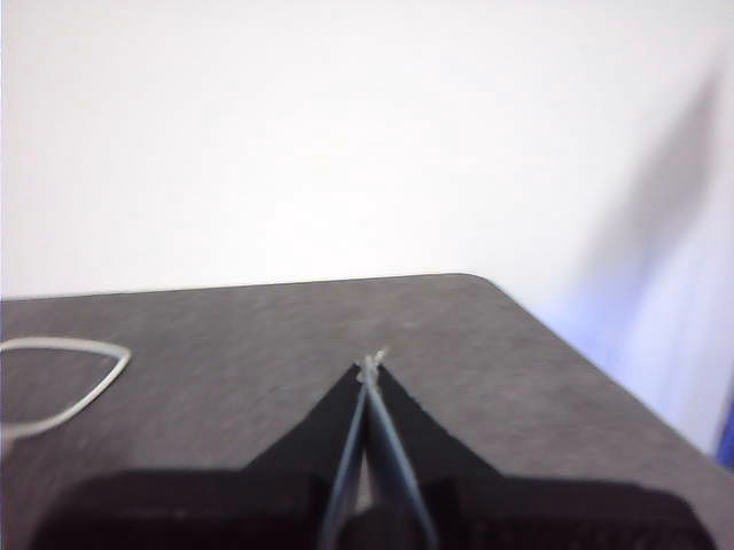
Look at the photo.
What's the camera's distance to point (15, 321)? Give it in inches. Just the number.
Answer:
24.8
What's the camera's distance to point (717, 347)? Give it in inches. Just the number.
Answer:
40.1
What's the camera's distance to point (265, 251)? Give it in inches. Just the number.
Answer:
29.4
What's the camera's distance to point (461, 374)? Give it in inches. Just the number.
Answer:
22.3
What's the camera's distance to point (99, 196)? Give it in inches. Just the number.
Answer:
26.4
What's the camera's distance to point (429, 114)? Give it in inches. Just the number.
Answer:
28.8
